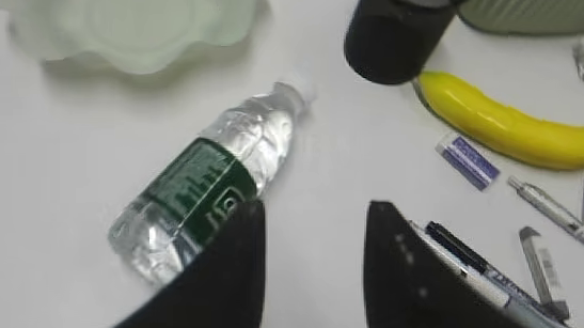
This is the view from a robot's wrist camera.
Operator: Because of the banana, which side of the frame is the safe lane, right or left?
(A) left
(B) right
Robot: (A)
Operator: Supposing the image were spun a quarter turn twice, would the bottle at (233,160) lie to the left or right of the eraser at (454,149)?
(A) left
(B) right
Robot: (B)
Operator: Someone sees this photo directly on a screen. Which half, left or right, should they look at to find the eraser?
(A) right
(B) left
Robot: (A)
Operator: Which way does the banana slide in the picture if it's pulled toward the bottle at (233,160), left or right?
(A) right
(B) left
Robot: (B)
